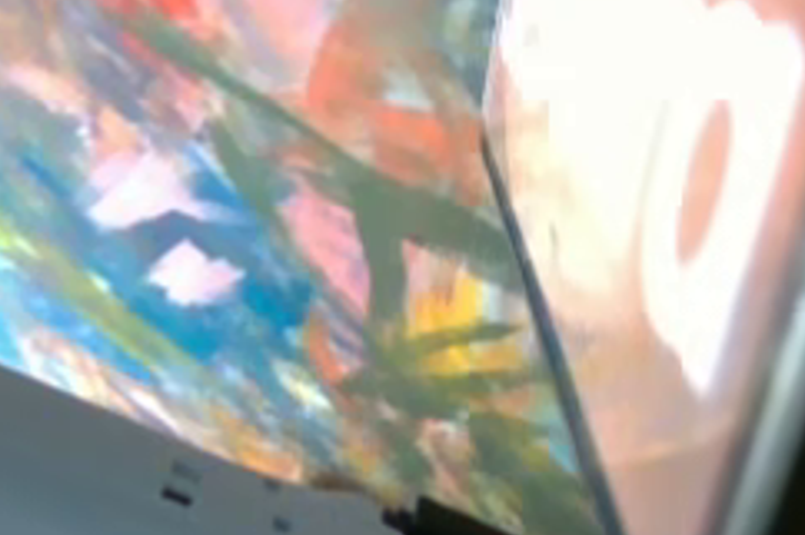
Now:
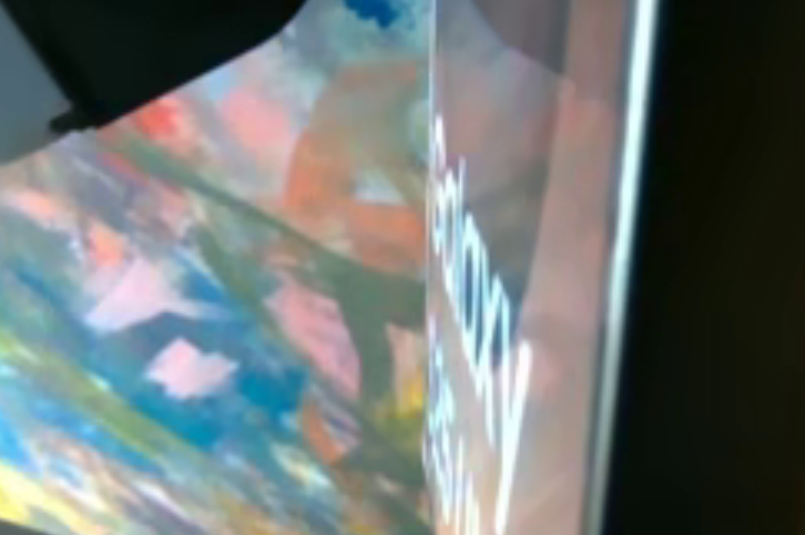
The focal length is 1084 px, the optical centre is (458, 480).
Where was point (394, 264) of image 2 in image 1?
[414, 175]
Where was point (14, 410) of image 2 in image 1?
[10, 306]
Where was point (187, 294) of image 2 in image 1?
[197, 193]
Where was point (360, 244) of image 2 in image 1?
[382, 150]
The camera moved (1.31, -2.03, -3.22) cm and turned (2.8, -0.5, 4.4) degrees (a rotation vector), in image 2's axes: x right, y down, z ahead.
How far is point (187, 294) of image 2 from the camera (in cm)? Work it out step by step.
Same point in image 1: (197, 193)
Lens distortion: small
With the camera's turn undone = (197, 193) rotated by (-2.8, 0.5, -4.4) degrees = (191, 270)
Disparity in y = 270 - 294 = -24 px
Pixels from centre = 270 - 480 = -210 px
Depth = (focal length * move down - pixels from centre * move ahead) / disparity = (1084 * (-2.03) - (-210) * (-3.22)) / (-24) = (-2200.52 - 676.2) / (-24) = -2876.72 / (-24) = 119.9 cm
